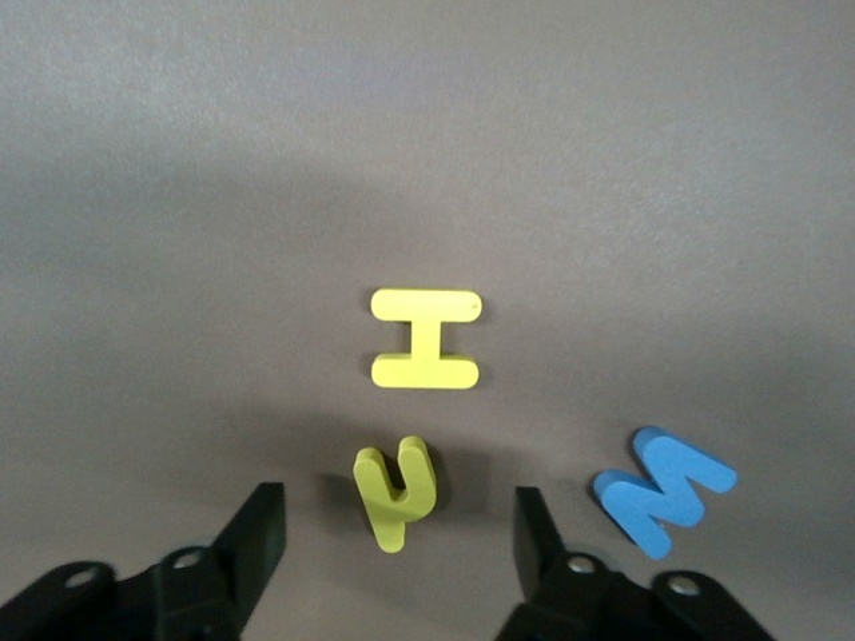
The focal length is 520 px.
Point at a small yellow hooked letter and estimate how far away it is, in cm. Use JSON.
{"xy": [393, 490], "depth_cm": 16.5}
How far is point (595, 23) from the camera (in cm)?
14.0
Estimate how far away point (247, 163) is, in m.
0.15
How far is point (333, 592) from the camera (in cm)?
17.7
